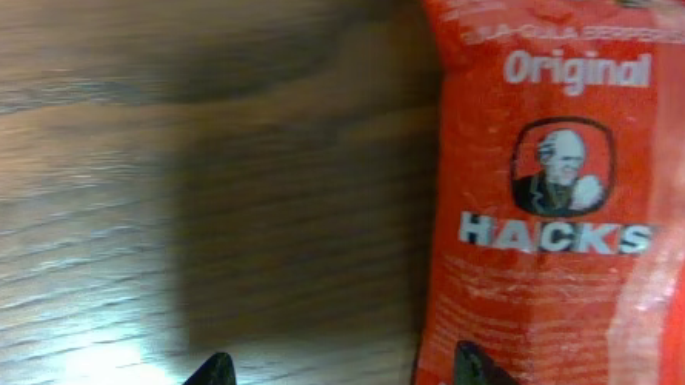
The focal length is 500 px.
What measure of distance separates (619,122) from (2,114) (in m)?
0.122

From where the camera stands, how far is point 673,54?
10.2 centimetres

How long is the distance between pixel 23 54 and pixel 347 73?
2.55 inches

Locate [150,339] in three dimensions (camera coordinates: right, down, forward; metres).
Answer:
(-0.042, 0.032, 0.107)

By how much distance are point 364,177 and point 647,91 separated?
0.194 feet

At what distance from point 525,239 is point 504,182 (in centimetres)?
1.2

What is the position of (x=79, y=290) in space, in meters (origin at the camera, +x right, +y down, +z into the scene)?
(-0.056, 0.021, 0.104)

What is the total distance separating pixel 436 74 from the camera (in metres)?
0.112

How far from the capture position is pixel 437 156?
0.114 m

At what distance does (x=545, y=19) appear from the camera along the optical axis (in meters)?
0.097

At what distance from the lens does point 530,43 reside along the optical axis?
0.096 meters

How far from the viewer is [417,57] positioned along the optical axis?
111 mm

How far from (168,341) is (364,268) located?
0.152 ft

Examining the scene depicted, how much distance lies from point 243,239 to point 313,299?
0.068 ft

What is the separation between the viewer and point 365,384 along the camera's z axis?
117mm

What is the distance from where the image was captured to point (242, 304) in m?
0.110

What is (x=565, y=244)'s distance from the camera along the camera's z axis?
0.098m

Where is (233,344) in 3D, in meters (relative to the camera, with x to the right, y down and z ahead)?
(-0.025, 0.034, 0.110)
